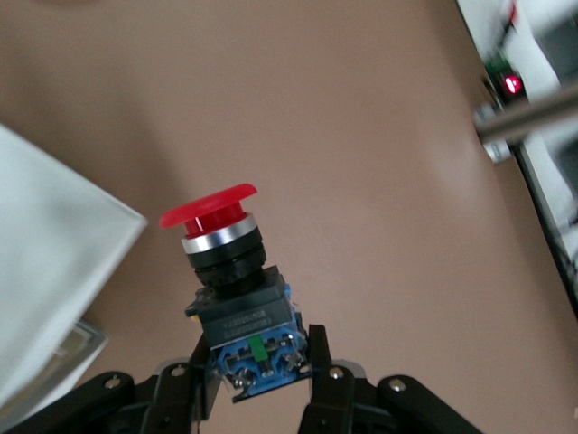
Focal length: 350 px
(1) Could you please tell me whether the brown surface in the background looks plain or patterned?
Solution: Plain, without a pattern
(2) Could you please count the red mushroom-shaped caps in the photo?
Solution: There is one red mushroom-shaped cap.
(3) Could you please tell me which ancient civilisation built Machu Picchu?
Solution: The Inca
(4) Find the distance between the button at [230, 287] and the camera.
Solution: 133 mm.
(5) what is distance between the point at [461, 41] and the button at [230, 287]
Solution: 536 mm.
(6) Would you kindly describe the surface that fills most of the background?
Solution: A smooth, brownish-tan surface
